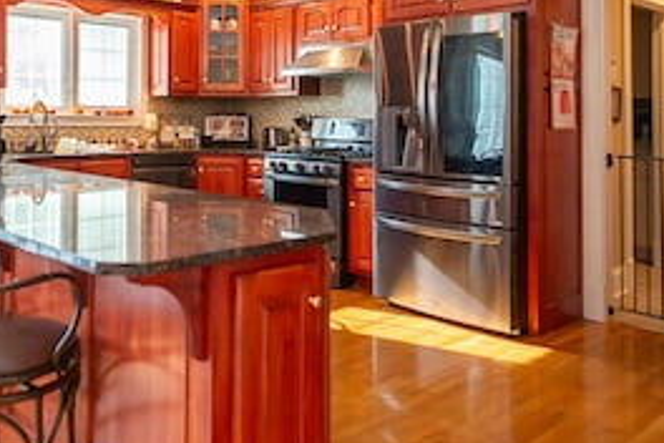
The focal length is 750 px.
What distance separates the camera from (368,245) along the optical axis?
5469mm

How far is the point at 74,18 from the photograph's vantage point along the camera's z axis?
230 inches

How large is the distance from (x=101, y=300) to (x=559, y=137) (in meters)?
3.41

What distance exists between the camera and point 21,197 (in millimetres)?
2446

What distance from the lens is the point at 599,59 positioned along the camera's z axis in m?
4.81

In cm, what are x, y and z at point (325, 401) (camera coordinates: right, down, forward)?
(-3, 49, 206)

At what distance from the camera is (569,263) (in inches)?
191

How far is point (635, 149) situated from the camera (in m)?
6.42

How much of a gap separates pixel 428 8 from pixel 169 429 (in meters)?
3.70

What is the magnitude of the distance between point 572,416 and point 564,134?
2.02 m

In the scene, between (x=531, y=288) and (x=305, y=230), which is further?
(x=531, y=288)

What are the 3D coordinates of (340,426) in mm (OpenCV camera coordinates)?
(16, 815, 3036)

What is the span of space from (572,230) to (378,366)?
1738mm

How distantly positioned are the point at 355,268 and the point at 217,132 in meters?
2.03

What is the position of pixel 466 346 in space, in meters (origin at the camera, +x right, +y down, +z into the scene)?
(0.71, 0.68, 4.28)

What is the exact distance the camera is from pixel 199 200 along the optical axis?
2494mm

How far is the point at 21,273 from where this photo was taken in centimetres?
235

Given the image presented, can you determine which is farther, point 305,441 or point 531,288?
point 531,288

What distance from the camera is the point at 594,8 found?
4791 millimetres

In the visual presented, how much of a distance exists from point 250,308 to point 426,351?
2558 mm
